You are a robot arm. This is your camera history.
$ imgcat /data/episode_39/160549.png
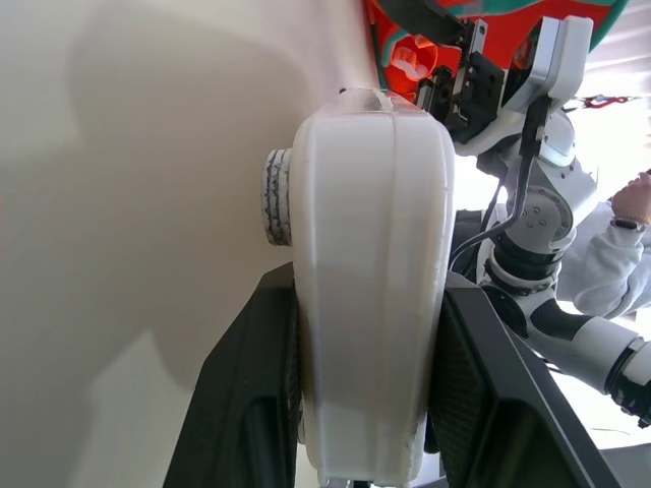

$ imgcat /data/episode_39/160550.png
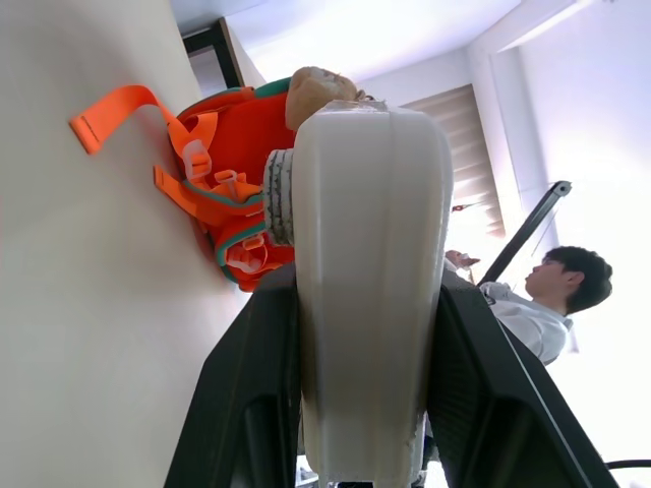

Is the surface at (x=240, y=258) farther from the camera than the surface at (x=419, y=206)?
Yes.
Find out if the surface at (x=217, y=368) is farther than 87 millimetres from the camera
No.
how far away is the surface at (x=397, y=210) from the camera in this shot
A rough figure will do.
Close to 65 millimetres.
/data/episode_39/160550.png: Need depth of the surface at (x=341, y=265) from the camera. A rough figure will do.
67 millimetres or so.
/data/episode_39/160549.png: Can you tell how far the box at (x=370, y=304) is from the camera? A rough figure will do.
Close to 66 millimetres.
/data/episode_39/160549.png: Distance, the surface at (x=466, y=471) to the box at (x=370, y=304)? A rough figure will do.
Around 30 millimetres.
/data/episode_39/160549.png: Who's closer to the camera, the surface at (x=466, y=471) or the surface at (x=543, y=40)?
The surface at (x=466, y=471) sits closer.
